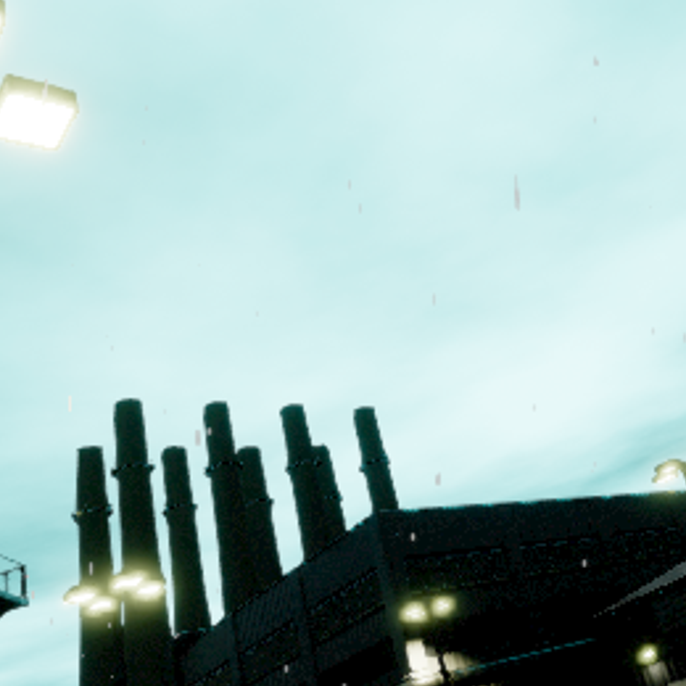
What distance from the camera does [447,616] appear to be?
42342 millimetres

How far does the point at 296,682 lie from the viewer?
48104 mm

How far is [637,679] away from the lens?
40363 millimetres

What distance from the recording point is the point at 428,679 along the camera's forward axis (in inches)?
1519

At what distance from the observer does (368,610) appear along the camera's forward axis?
43399mm

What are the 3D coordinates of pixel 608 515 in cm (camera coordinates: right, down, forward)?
(1695, 1087, 5198)

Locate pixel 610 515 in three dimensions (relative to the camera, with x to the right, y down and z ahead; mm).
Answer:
(17161, 10900, 52102)

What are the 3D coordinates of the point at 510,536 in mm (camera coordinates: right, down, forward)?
(9588, 10640, 46686)

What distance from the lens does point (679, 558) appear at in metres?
53.5

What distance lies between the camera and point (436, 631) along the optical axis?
39.1m

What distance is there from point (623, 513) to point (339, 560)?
63.5ft

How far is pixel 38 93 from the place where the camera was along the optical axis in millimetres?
8703

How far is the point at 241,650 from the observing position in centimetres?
5351
